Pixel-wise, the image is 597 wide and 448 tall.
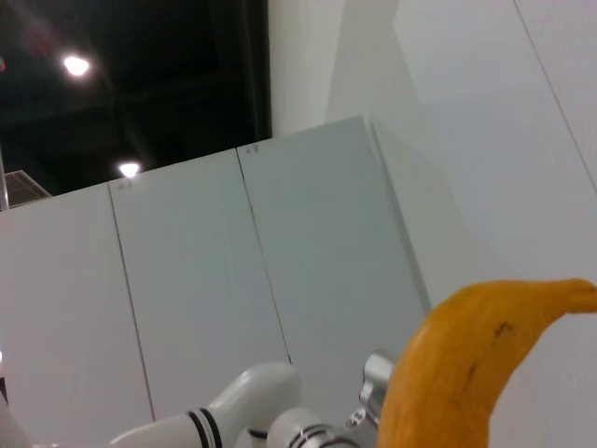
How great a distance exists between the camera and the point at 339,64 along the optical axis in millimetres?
1502

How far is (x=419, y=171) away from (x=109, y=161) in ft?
10.855

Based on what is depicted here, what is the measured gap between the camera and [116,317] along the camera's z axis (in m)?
1.400

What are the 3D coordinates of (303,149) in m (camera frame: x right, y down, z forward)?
(-0.003, -0.191, 1.415)

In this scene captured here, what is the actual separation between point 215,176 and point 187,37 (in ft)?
6.441

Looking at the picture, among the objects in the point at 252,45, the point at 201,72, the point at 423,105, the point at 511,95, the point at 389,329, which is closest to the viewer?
the point at 511,95

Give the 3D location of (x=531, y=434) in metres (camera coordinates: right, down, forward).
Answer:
(0.354, 0.326, 0.891)

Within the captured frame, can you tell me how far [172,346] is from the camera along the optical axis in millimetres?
1387

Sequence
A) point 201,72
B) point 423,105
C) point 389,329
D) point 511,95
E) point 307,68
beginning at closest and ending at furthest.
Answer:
point 511,95 < point 423,105 < point 389,329 < point 307,68 < point 201,72

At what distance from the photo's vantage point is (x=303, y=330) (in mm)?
1353

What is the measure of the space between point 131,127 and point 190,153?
429 millimetres

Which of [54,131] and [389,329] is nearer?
[389,329]

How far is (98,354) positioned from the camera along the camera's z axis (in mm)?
1389

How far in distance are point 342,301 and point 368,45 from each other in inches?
23.09

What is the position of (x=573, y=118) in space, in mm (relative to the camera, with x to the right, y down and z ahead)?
(287, -115, 609)

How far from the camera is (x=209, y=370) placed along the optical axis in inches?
53.87

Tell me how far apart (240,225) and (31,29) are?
2.154 m

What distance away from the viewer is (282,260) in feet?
4.537

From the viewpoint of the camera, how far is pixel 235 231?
1.408m

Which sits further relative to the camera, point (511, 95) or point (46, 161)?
point (46, 161)

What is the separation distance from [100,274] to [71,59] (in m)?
2.095

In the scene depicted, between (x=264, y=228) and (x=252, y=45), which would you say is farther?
(x=252, y=45)

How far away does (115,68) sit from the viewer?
3.263 metres
